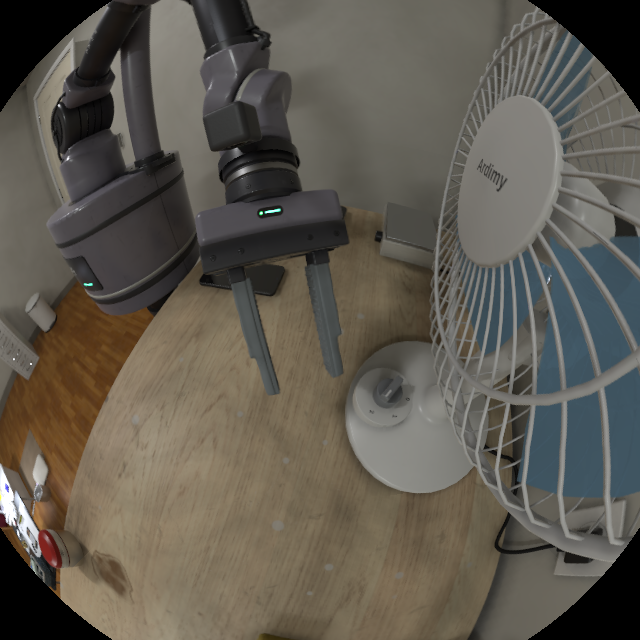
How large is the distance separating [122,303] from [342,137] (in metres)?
0.784

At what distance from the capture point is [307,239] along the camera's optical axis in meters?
0.160

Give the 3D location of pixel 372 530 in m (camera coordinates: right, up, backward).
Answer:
(0.058, -0.231, -0.173)

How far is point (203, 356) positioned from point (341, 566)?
0.322 m

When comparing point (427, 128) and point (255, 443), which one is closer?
point (255, 443)

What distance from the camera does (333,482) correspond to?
20.9 centimetres

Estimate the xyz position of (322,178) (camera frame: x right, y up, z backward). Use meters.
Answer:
(0.009, 0.515, -0.728)

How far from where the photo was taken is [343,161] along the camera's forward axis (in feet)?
2.161

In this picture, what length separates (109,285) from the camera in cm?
31.1

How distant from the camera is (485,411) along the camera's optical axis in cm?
6.0

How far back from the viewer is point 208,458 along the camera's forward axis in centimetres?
21.3

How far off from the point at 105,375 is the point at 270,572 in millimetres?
1700

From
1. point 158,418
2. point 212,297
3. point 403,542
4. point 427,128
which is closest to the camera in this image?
point 403,542

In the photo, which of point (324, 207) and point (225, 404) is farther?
point (225, 404)

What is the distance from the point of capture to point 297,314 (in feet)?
1.147

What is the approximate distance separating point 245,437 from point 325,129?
0.847m

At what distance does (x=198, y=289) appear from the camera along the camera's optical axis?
14.65 inches

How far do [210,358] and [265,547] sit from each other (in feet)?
0.832

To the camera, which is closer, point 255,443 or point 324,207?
point 324,207

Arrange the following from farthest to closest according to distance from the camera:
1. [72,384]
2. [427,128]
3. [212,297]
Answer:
[72,384] → [427,128] → [212,297]

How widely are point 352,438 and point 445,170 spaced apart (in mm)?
815

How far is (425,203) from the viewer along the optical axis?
27.32 inches

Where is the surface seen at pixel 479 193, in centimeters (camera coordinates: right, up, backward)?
(6.9, 5.5, -7.2)
